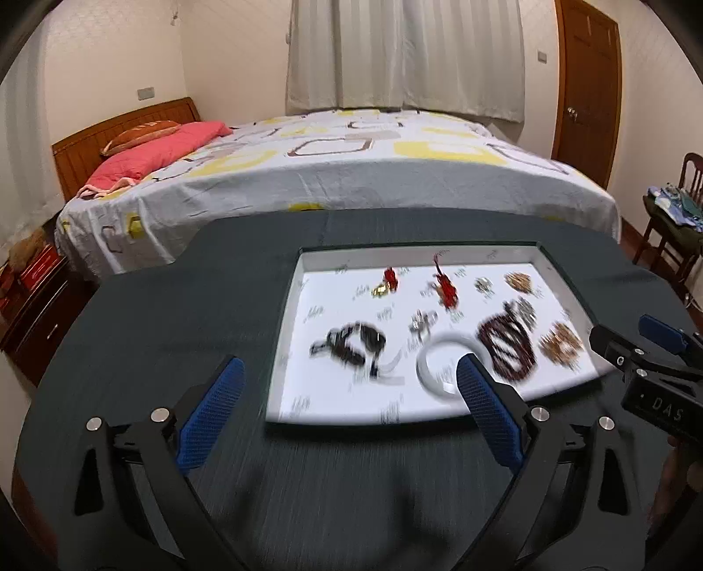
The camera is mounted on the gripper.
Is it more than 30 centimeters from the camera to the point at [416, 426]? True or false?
false
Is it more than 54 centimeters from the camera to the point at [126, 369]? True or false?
false
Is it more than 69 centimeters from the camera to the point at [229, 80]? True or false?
true
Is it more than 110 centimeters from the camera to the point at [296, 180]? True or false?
false
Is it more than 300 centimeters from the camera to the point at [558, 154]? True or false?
false
